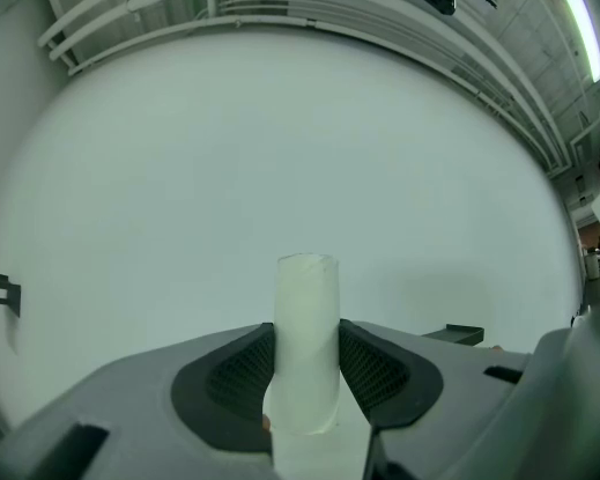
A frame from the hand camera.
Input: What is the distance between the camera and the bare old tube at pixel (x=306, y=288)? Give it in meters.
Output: 0.107 m from the camera.
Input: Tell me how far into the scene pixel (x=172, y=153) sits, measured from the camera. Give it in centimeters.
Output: Maybe 30.3 cm.
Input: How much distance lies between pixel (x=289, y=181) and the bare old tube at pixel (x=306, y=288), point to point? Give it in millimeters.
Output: ~242 mm
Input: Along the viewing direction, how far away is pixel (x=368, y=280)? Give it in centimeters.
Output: About 27.7 cm.
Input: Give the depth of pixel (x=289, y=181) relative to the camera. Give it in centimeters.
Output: About 30.5 cm.
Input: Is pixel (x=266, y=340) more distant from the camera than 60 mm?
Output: Yep
